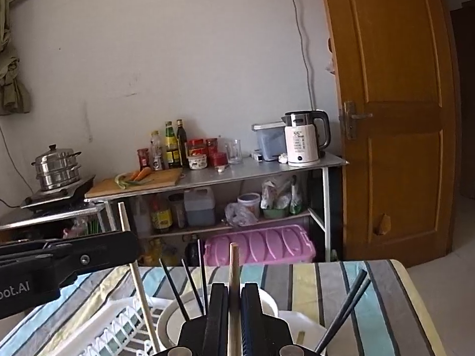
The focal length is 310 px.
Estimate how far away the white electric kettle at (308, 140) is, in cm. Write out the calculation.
True size ≈ 23.3 cm
Edges: (304, 110), (312, 163)
Apparent size = √((312 − 304)² + (163 − 110)²) = 54 px
Distance from the camera = focal length × true size / apparent size = 310 × 23.3 / 54 = 133.8 cm
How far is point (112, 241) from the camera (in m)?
0.158
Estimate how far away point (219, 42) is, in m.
1.521
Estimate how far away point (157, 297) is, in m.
0.565
